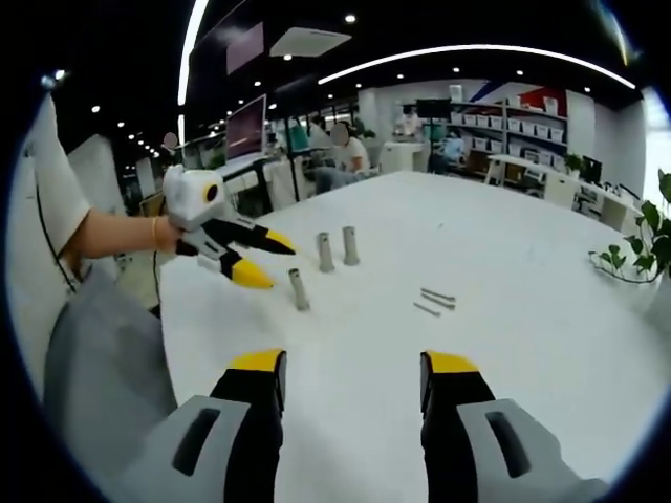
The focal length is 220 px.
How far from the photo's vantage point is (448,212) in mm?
557

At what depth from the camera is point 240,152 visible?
760 millimetres

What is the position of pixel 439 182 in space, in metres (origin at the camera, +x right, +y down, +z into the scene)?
(0.404, -0.318, 0.866)

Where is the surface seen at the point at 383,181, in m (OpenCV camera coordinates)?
(0.159, -0.321, 0.913)

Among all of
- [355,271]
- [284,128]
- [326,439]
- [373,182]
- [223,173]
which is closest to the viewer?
[326,439]

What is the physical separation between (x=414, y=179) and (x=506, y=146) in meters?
4.454

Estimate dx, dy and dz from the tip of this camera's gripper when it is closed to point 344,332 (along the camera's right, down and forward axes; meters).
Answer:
(-0.006, 0.030, 0.130)

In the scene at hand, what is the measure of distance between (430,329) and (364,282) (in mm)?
128

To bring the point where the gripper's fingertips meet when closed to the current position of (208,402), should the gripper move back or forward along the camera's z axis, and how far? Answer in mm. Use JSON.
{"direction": "back", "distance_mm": 71}

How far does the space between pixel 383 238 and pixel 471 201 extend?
15.77 inches

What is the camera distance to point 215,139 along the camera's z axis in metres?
4.185

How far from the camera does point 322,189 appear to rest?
8.287 ft

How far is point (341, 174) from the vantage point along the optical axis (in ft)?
7.338

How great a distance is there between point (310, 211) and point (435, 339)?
525 mm

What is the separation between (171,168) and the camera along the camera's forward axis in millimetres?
192

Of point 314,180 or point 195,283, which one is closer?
point 195,283

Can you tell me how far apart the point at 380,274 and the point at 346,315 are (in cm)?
10.2

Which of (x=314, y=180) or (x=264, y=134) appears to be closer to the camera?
(x=264, y=134)

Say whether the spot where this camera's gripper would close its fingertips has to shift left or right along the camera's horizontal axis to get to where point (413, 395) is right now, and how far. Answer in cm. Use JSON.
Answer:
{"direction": "right", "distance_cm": 6.0}

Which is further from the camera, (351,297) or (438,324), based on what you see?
(351,297)

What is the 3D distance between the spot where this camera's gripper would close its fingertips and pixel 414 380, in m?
0.110

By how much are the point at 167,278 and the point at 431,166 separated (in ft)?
13.701

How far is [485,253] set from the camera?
0.368 m

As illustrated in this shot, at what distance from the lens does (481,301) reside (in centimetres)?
26.8

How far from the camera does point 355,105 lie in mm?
5005

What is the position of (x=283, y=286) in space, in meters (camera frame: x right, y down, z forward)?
(-0.100, 0.049, 0.345)

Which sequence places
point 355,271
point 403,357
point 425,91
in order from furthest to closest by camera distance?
point 425,91 → point 355,271 → point 403,357
